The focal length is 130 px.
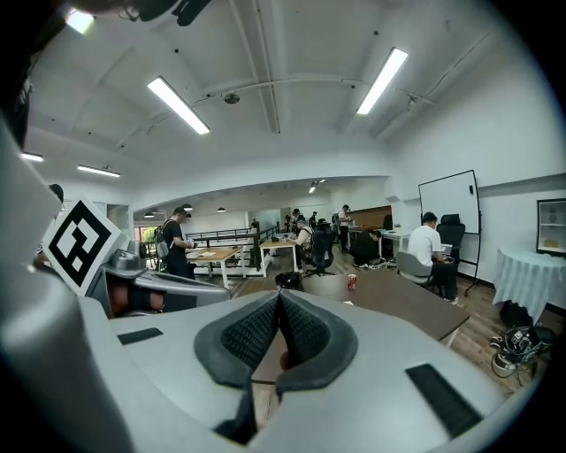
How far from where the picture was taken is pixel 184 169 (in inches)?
114.32

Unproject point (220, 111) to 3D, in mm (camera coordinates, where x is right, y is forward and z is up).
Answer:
(-1208, 2047, 2215)

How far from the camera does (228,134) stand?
280.6 cm

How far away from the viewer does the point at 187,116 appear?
1.28 meters

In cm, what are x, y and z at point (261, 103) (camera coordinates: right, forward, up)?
(-36.4, 191.1, 215.6)

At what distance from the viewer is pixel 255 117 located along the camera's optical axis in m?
2.39

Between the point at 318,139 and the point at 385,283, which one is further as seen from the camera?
the point at 318,139

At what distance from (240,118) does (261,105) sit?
0.65 meters

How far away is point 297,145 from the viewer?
2.81 m

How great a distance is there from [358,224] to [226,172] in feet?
16.92

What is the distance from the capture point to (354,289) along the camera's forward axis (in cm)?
74.2

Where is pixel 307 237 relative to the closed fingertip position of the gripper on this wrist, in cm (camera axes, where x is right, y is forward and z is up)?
(51.7, 248.5, -22.8)

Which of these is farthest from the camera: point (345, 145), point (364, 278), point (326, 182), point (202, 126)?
point (326, 182)

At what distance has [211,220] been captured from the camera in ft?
17.10

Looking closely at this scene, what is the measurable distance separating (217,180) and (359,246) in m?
3.57

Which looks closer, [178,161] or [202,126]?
[202,126]

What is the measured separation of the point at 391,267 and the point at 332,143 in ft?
10.28

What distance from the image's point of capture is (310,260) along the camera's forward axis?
95.43 inches

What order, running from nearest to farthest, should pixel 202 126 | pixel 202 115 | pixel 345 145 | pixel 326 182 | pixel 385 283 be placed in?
pixel 385 283 → pixel 202 126 → pixel 202 115 → pixel 345 145 → pixel 326 182

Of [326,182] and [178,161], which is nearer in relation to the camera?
[178,161]

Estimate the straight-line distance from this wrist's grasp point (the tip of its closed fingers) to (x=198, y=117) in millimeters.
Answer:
2329

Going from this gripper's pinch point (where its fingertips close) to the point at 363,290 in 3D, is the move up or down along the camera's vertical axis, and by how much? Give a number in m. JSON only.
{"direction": "down", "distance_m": 0.371}

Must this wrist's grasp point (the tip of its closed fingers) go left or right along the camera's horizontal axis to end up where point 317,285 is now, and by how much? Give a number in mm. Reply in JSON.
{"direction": "right", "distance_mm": 263}

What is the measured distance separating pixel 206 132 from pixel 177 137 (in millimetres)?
1659

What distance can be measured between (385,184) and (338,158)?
4.938 ft

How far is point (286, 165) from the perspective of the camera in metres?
2.83

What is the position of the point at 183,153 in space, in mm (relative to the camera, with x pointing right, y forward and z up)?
(-2633, 2858, 1879)
